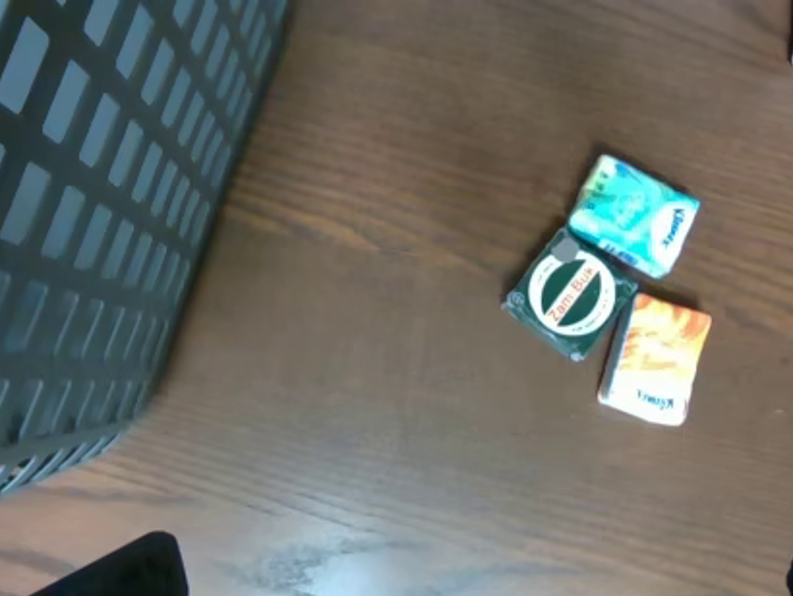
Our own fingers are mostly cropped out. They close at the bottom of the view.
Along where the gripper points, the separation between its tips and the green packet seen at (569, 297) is 30.3 centimeters.
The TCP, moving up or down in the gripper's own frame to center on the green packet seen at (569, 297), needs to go 7.4 centimeters down.
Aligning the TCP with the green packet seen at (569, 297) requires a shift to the right.
